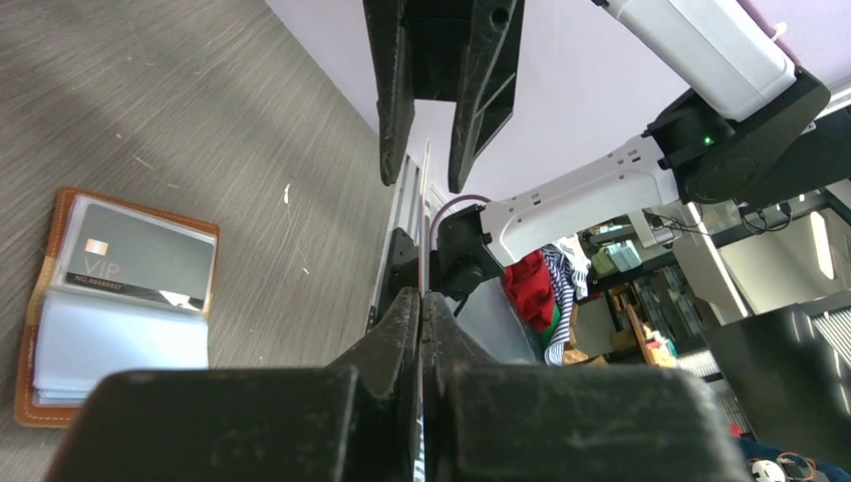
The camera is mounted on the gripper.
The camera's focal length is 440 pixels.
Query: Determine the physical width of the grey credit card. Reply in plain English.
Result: About 5.4 centimeters across.
